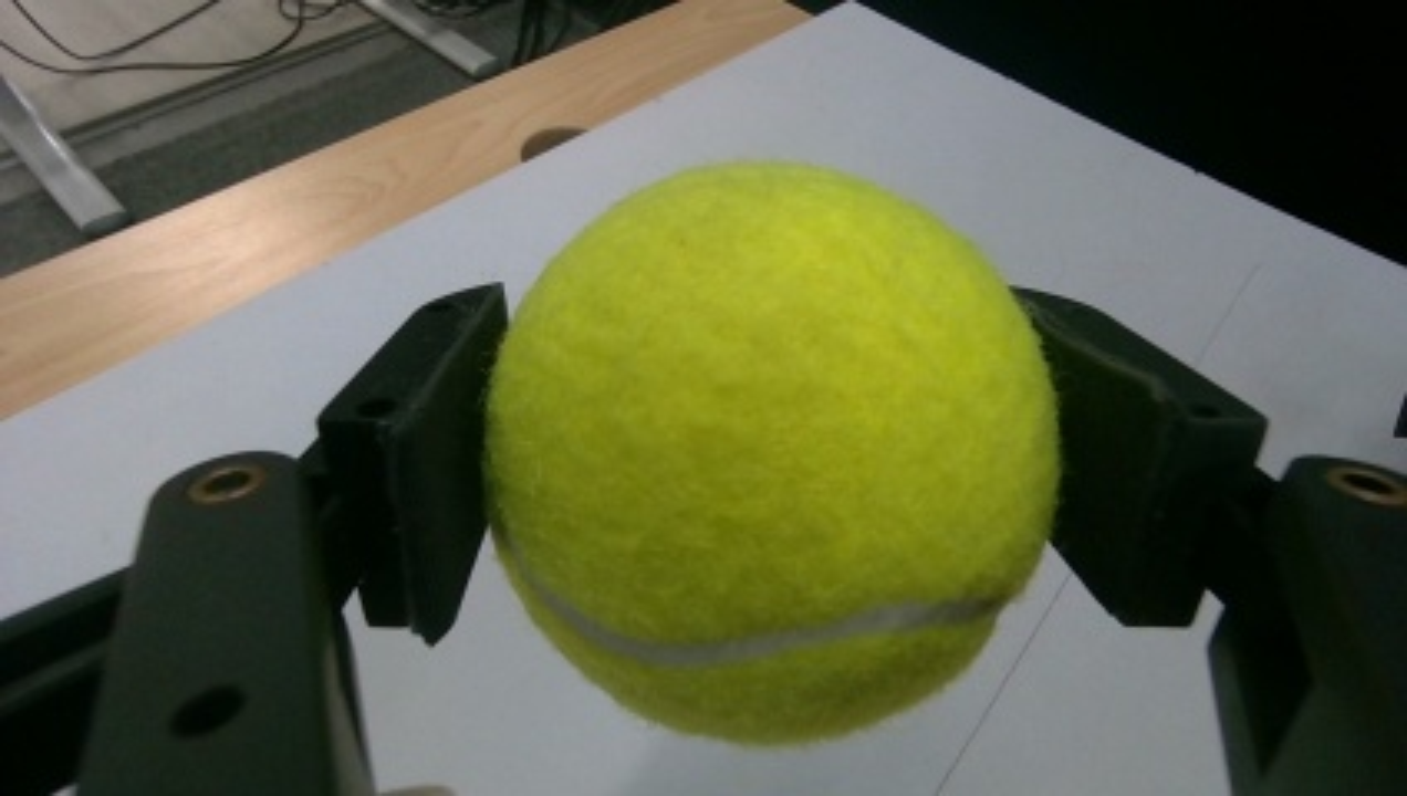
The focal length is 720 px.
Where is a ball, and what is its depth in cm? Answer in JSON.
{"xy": [771, 449], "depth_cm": 7.0}
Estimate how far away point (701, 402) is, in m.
0.07
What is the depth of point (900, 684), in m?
0.08
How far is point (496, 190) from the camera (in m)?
0.35
